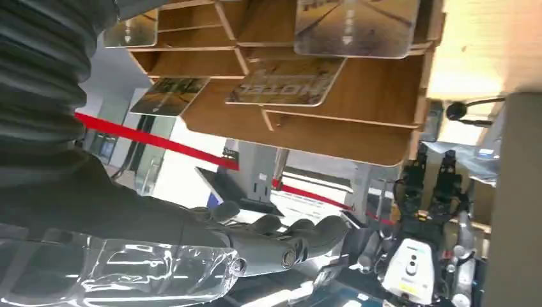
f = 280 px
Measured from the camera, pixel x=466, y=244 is 5.5 feet away.
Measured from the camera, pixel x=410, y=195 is 6.2 feet away.
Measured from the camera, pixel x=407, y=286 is 5.6 feet away.
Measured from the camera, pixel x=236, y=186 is 4.4 feet away.
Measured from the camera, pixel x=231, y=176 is 4.5 feet away.
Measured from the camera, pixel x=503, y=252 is 0.7 feet away.
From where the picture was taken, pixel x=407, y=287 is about 5.6 feet away.
